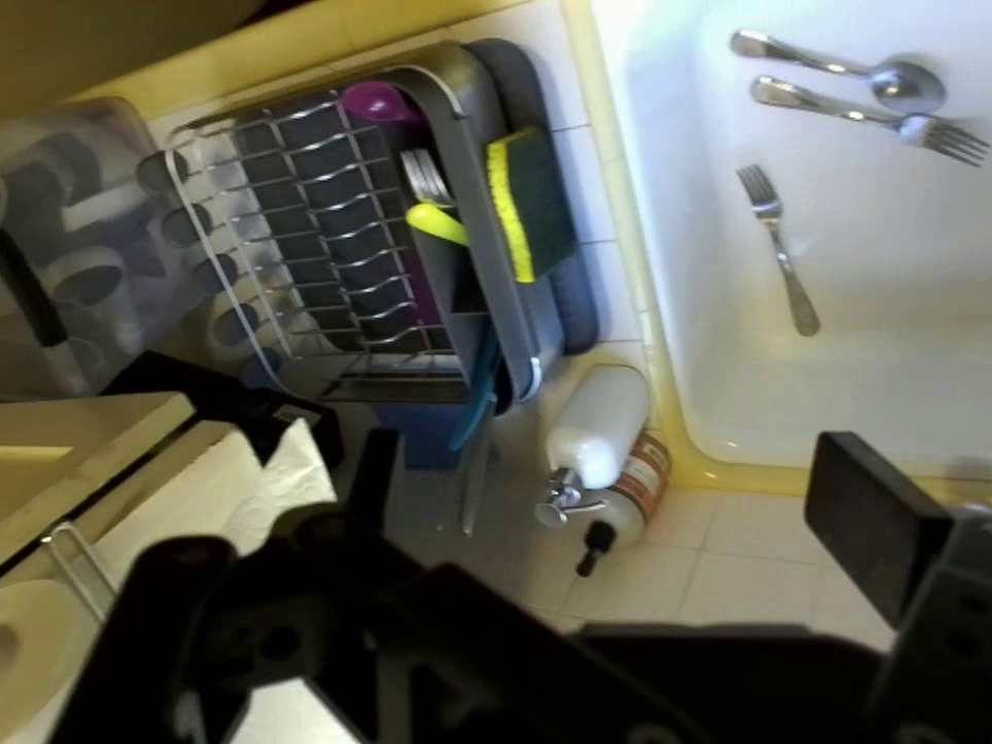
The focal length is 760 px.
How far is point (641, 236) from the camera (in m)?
0.701
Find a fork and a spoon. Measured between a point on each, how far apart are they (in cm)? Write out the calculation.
Fork: pixel (768, 208), depth ≈ 78.0 cm
Spoon: pixel (905, 86), depth ≈ 66.1 cm
Gap across the image ≈ 10.7 cm
Depth gap = 78.0 - 66.1 = 11.9 cm
Total distance = √(gap across the image² + depth gap²) = √(10.7² + 11.9²) = 16.0 cm
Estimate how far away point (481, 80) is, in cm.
60.8
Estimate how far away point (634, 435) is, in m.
0.747
